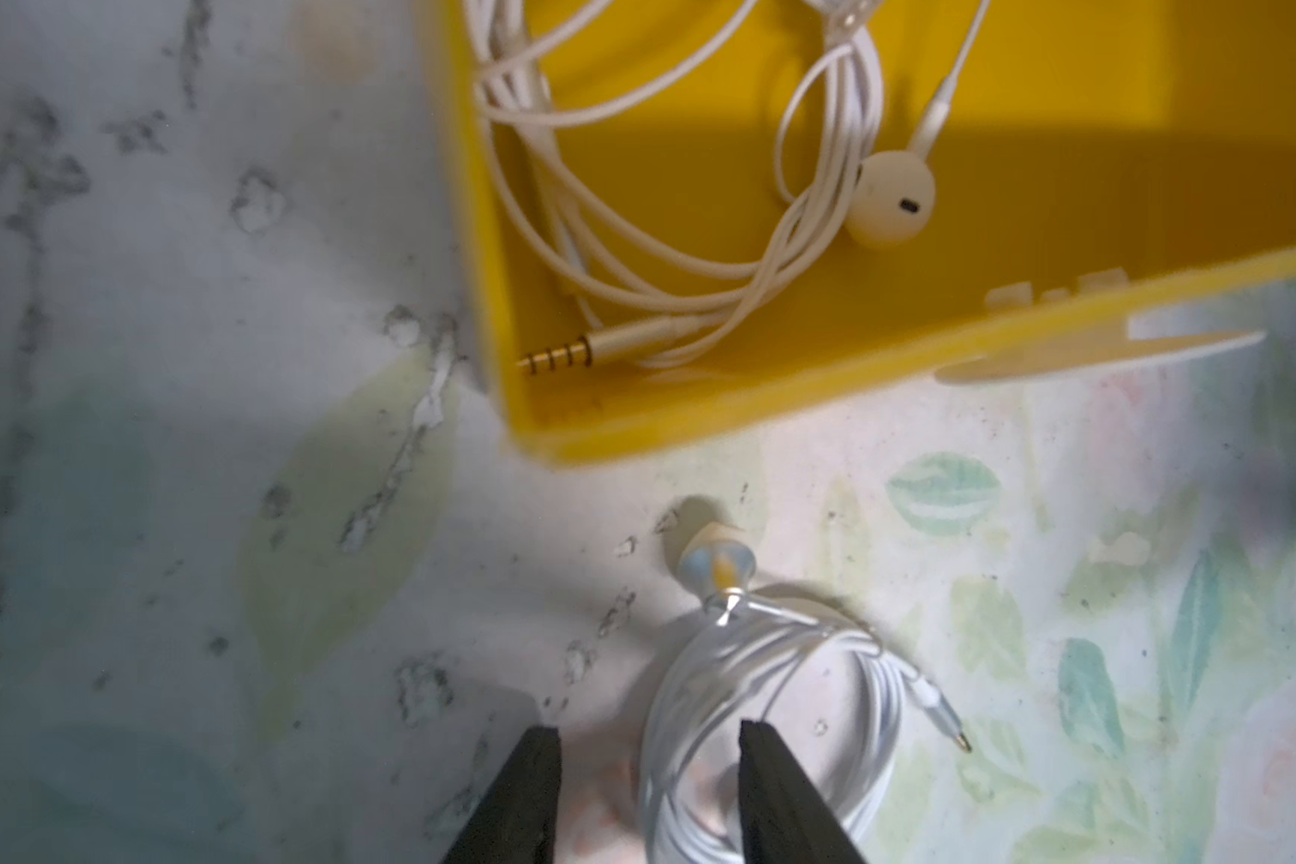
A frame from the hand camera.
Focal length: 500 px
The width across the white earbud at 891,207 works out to 1.4 cm.
